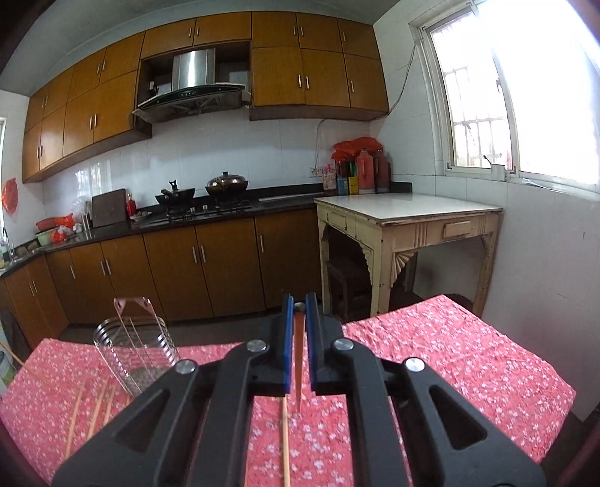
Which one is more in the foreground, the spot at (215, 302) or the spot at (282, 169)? spot at (215, 302)
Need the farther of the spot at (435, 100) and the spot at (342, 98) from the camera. spot at (342, 98)
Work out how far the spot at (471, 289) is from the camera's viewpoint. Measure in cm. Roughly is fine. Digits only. 113
